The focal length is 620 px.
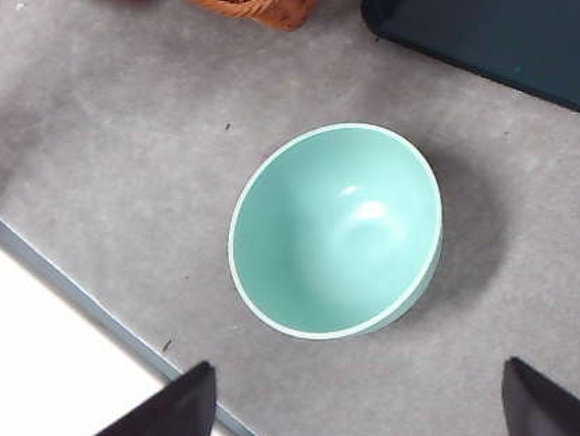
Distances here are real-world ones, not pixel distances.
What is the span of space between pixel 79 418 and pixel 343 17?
1.062 feet

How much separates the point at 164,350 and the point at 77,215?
0.461 ft

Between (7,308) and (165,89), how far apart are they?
20.0cm

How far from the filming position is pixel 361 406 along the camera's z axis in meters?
0.340

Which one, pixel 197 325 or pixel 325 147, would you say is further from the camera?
pixel 197 325

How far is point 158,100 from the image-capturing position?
49.7 centimetres

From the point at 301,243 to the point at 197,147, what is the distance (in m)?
0.130

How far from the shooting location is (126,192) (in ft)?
1.565

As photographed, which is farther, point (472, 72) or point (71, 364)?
point (71, 364)

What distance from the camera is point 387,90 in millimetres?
408

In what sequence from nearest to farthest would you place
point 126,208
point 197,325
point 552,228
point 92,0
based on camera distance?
point 552,228 < point 197,325 < point 126,208 < point 92,0

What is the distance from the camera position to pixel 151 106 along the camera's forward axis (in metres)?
0.499

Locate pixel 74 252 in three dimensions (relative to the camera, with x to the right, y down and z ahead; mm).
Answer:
(-156, 25, 478)

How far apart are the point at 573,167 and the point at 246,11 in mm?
222

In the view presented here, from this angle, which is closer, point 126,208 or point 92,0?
point 126,208

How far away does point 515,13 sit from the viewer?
38.2 cm

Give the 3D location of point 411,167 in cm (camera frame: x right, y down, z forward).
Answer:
(6.6, -2.8, 33.4)

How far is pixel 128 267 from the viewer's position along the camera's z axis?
45.0 cm

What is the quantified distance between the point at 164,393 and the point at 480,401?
244 mm

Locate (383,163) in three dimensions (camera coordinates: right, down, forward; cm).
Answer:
(5.3, -3.1, 35.4)

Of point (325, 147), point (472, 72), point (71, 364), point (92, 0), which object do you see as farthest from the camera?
point (92, 0)

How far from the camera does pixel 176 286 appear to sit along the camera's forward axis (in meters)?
0.426

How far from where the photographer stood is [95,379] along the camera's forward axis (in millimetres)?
426
